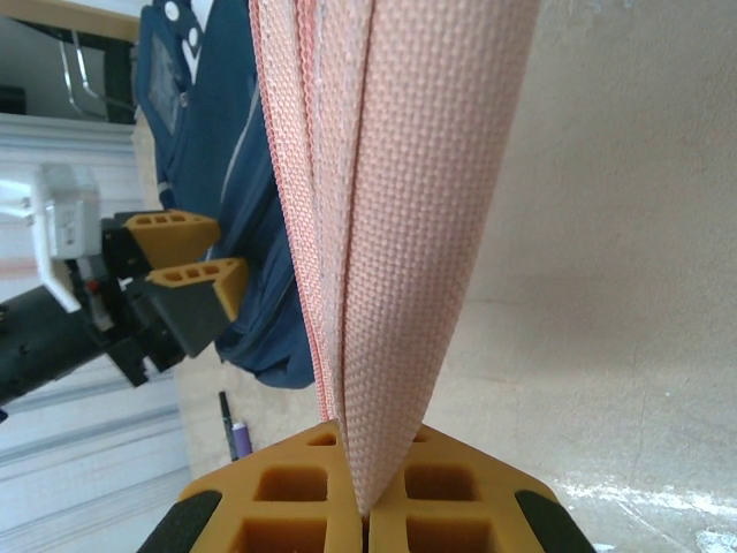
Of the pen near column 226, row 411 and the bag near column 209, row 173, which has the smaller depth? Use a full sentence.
In the depth comparison of the pen near column 226, row 411 and the bag near column 209, row 173, the closer one is the bag.
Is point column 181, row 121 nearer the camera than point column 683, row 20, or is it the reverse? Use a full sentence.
Of point column 181, row 121 and point column 683, row 20, the shallower in depth is point column 683, row 20.
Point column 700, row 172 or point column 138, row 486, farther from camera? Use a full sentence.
In this photo, of point column 700, row 172 and point column 138, row 486, the more distant one is point column 138, row 486.
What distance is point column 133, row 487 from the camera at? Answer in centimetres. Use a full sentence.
The depth at point column 133, row 487 is 78.0 cm.
